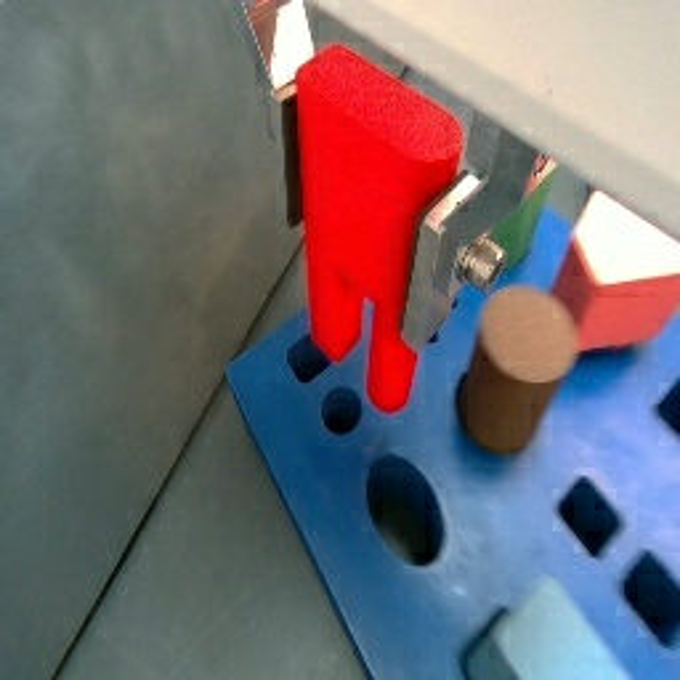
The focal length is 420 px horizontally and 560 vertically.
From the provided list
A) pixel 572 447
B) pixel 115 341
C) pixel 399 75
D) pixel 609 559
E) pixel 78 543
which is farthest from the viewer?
pixel 399 75

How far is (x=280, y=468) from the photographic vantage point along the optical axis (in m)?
0.214

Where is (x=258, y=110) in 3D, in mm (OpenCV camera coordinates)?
(-59, -142, 337)

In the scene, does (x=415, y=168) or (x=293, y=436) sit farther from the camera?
(x=293, y=436)

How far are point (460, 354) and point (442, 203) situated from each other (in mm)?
145

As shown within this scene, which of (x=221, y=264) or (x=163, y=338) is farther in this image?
(x=221, y=264)

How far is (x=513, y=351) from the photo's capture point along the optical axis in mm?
177

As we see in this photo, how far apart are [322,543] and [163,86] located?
0.252 meters

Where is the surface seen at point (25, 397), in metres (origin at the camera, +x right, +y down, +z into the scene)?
(-0.164, 0.022, 0.220)

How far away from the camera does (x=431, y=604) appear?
0.180 m

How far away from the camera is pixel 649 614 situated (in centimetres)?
19.6

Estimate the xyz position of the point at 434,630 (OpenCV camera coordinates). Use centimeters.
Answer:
(4.3, 9.2, 17.5)

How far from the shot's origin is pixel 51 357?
0.230 m

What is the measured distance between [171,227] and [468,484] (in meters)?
0.222

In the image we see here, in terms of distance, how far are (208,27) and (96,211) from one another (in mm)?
145

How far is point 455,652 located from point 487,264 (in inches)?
5.16

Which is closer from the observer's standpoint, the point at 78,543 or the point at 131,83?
the point at 78,543

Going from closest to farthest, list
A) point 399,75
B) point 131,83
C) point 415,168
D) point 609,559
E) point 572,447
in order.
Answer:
point 415,168
point 609,559
point 572,447
point 131,83
point 399,75

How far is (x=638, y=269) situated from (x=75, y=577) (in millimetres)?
311

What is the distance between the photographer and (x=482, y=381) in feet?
0.616

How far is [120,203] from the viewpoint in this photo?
262 mm

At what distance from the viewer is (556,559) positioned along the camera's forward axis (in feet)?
0.605

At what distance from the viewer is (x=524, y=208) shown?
0.768ft
